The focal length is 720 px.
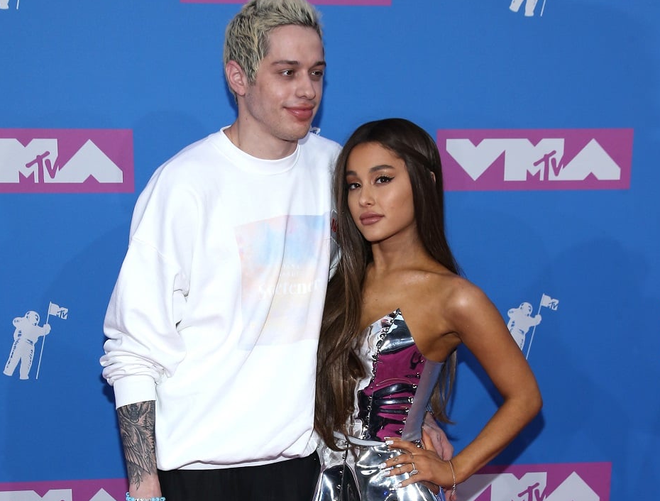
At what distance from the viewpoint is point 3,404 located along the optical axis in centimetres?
244

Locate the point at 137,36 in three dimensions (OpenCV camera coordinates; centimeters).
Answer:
(-61, -68, 226)

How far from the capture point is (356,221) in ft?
5.98

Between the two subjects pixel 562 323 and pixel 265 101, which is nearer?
pixel 265 101

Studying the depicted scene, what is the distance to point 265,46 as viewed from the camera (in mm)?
1753

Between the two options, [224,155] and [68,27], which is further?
[68,27]

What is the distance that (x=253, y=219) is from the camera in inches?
69.4

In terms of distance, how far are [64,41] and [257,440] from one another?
54.6 inches

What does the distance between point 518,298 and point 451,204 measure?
424mm

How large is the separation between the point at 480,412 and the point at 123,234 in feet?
4.66

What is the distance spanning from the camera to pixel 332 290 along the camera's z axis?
1951 millimetres

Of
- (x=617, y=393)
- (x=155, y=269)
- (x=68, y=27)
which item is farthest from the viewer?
(x=617, y=393)

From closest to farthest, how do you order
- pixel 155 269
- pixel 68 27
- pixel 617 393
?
pixel 155 269 → pixel 68 27 → pixel 617 393

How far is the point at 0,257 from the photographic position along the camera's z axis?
2.35 m

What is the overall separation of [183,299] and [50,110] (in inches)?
36.5

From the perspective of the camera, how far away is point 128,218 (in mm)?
2383

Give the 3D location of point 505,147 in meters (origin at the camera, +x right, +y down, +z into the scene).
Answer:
(0.60, -0.35, 2.46)

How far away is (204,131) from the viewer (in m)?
2.35

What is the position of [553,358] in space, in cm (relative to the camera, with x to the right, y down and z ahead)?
(81, 39, 261)

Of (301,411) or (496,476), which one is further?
(496,476)

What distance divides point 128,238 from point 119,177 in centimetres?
21

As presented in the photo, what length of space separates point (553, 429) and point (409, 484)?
1.09 meters

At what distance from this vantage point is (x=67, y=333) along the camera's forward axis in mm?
2429
